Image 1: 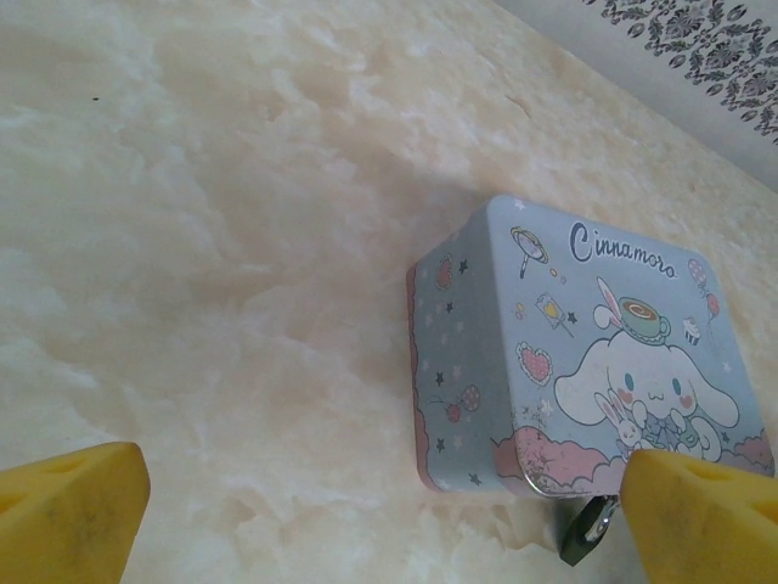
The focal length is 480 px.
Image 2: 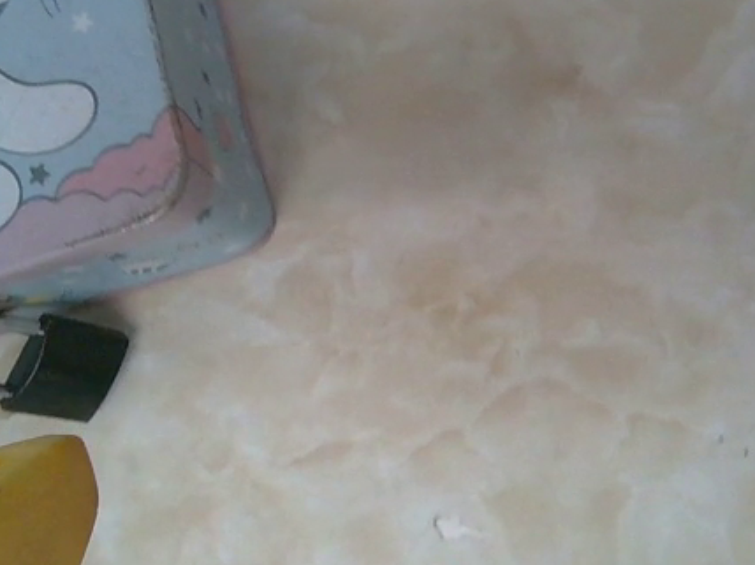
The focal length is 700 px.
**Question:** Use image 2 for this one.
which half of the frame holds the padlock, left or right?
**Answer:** left

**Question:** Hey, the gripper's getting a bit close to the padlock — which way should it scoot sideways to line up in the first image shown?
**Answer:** right

